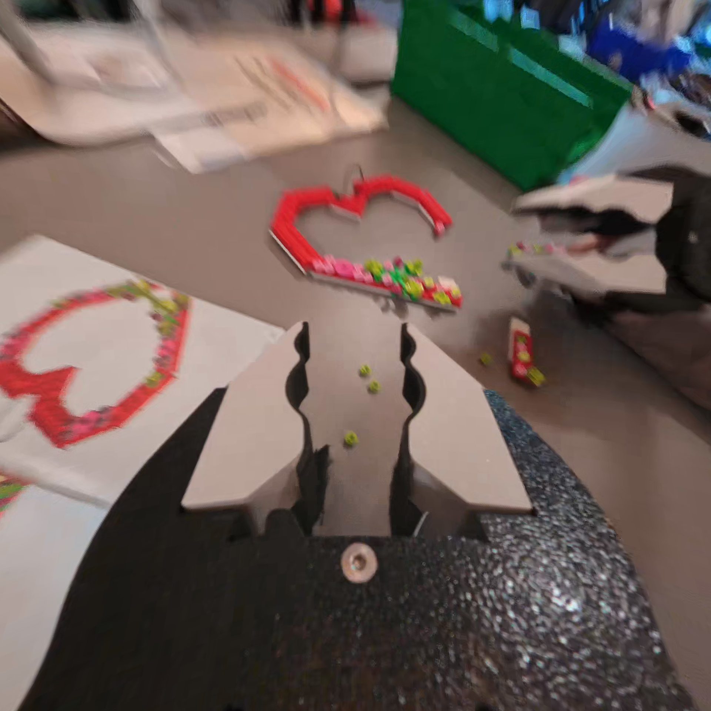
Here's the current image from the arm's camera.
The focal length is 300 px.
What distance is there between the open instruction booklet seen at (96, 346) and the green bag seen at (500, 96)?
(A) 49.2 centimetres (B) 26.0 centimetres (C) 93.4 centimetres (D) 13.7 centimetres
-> A
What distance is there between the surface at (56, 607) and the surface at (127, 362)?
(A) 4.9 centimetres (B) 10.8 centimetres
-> B
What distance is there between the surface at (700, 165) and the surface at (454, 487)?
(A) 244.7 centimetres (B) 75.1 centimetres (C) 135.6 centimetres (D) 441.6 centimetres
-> C
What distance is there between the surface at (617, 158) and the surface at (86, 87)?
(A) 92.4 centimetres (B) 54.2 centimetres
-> A
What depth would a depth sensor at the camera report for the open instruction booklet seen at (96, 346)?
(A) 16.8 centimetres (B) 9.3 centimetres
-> A
